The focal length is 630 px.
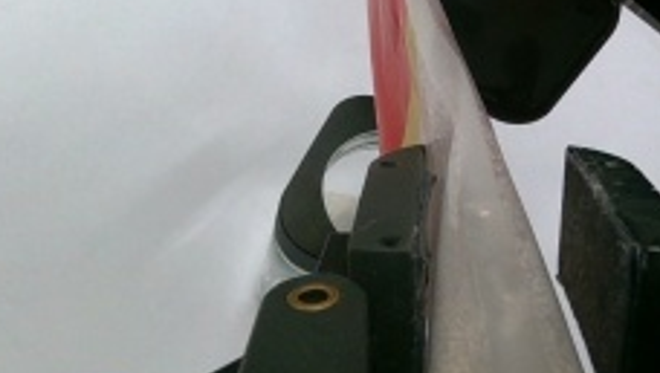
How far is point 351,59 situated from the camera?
1.172 feet

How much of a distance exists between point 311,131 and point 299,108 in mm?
14

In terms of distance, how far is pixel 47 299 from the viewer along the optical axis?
27.0 centimetres

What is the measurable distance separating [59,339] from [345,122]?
140 mm

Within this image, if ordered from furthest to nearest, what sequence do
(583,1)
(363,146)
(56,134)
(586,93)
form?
1. (586,93)
2. (56,134)
3. (363,146)
4. (583,1)

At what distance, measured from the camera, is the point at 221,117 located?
0.324m

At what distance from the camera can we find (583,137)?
36.3 cm

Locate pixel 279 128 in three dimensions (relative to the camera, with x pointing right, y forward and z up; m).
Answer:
(-0.024, 0.328, 0.029)

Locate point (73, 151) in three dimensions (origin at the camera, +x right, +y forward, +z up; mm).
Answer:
(-112, 301, 15)

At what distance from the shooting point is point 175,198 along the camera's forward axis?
0.299 m

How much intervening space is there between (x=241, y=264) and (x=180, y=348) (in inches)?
1.72

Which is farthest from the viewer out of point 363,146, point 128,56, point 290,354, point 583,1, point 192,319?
point 128,56

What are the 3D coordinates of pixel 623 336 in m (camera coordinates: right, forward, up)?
(0.038, 0.076, -0.020)

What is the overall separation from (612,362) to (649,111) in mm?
357

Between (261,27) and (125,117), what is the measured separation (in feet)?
0.293

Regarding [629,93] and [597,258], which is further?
[629,93]

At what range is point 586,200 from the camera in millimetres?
93

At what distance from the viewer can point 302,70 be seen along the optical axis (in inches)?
13.66

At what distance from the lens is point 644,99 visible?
389 millimetres

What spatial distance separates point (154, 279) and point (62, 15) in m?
0.145

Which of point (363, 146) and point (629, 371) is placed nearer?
point (629, 371)

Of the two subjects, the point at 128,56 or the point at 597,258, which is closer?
the point at 597,258

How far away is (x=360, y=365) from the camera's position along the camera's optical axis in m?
0.063
